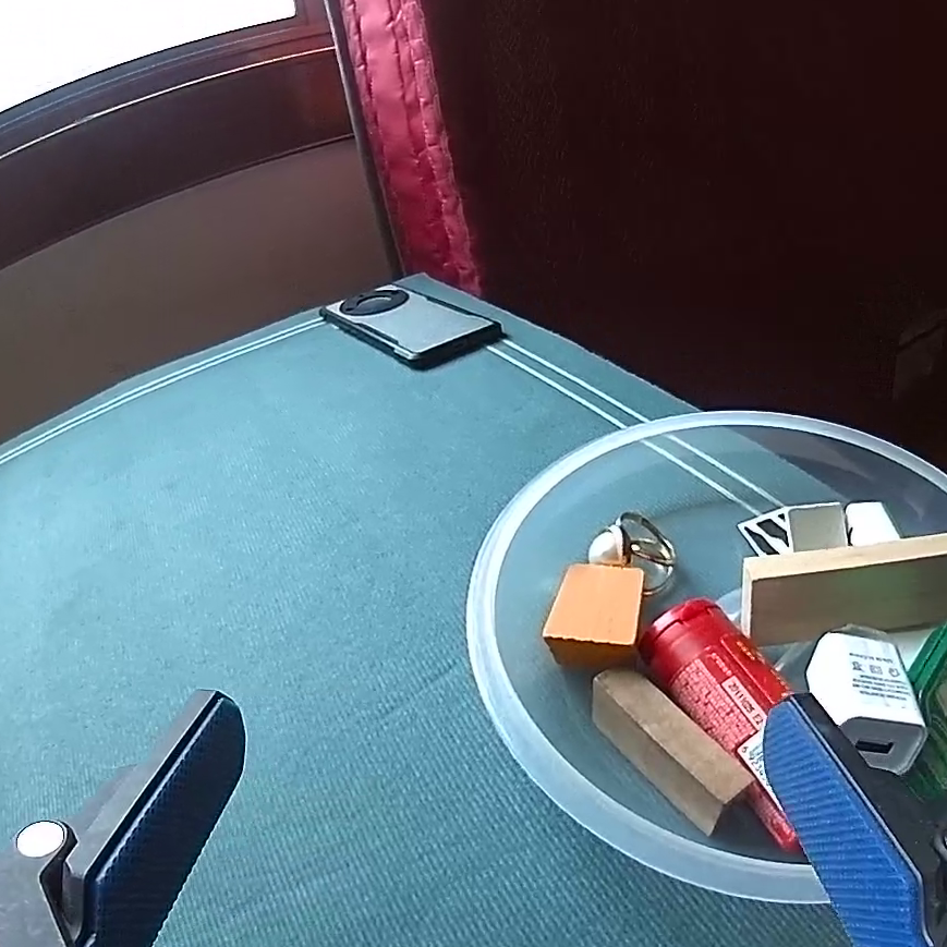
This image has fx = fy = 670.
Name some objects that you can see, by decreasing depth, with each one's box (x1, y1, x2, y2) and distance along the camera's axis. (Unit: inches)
1. smartphone: [320, 287, 503, 368]; 18.8 in
2. metal ring: [616, 510, 677, 596]; 10.7 in
3. wooden block: [542, 564, 644, 668]; 8.6 in
4. red can: [638, 598, 799, 850]; 8.0 in
5. wooden block: [593, 669, 754, 835]; 7.0 in
6. white power adapter: [806, 631, 926, 774]; 6.8 in

